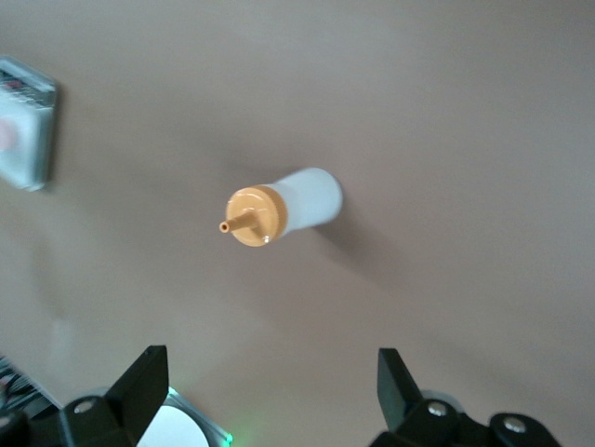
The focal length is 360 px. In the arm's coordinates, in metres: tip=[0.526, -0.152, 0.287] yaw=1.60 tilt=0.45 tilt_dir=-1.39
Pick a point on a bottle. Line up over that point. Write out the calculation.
Bottle: pixel (304, 199)
Going straight down, the gripper lands at: (394, 234)
Error right in the picture ≈ -0.072 m
Error up in the picture ≈ 0.049 m
Picture right, in the arm's axes = (cos(yaw), sin(yaw)) = (cos(1.60), sin(1.60)) = (-0.029, 1.000)
Picture up, in the arm's axes = (-sin(yaw), cos(yaw)) = (-1.000, -0.029)
Move = error right * picture right + error up * picture up = -0.072 * (-0.029, 1.000) + 0.049 * (-1.000, -0.029) = (-0.047, -0.073) m
Goal = tip + move = (0.526, -0.152) + (-0.047, -0.073) = (0.479, -0.225) m
Length of the move = sqrt((-0.047)^2 + (-0.073)^2) = 0.087 m
Lined up already (within 0.02 m)? 0.087 >= 0.02, so no
